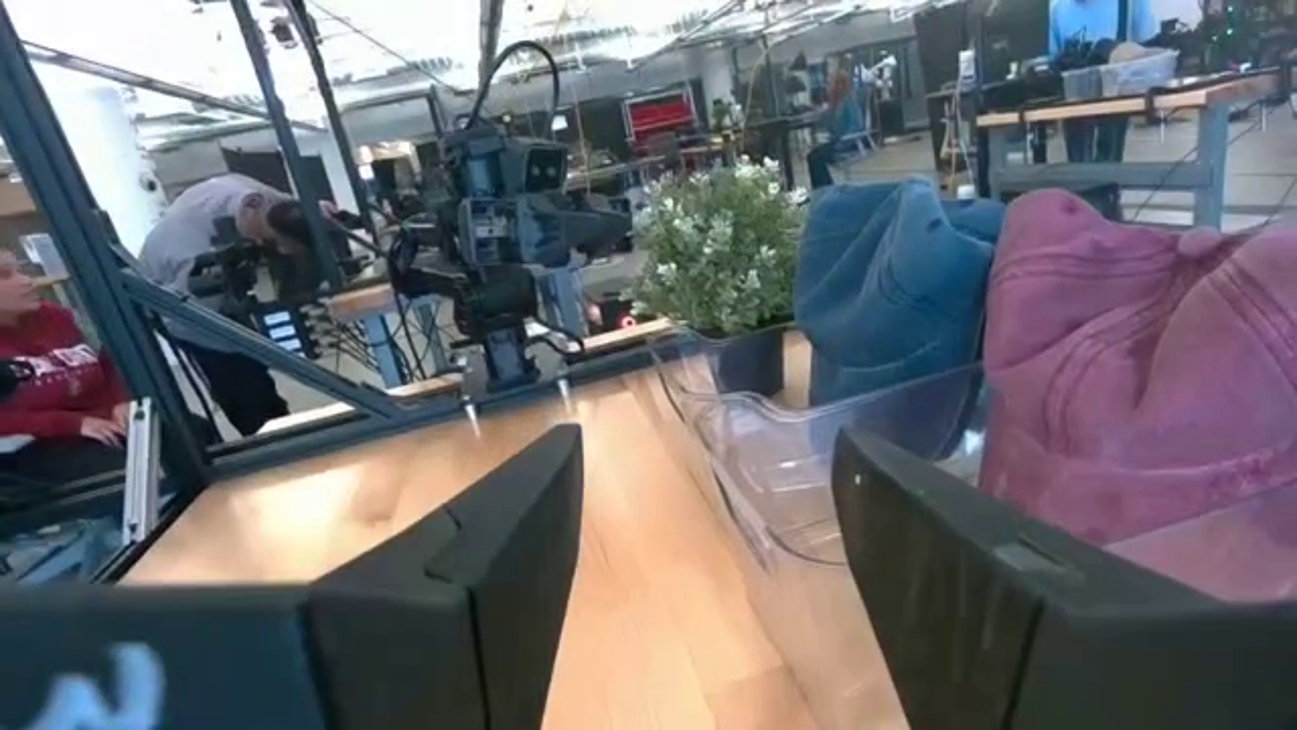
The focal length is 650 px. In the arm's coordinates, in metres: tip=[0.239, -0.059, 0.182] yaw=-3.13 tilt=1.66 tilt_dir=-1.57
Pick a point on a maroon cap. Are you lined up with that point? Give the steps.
Maroon cap: at (1135, 366)
Spot straight below the gripper: below the image
Error right in the image ~ 0.195 m
Error up in the image ~ 0.177 m
Image right, in the arm's axes = (cos(yaw), sin(yaw)) = (cos(-3.13), sin(-3.13)) = (-1.000, -0.012)
Image up, in the arm's axes = (-sin(yaw), cos(yaw)) = (0.012, -1.000)
Move = error right * image right + error up * image up = 0.195 * (-1.000, -0.012) + 0.177 * (0.012, -1.000) = (-0.193, -0.179) m
Target = tip + move = (0.239, -0.059) + (-0.193, -0.179) = (0.046, -0.238) m
Distance to move = sqrt((-0.193)**2 + (-0.179)**2) = 0.263 m
Lined up (within 0.02 m)? 0.263 >= 0.02, so no
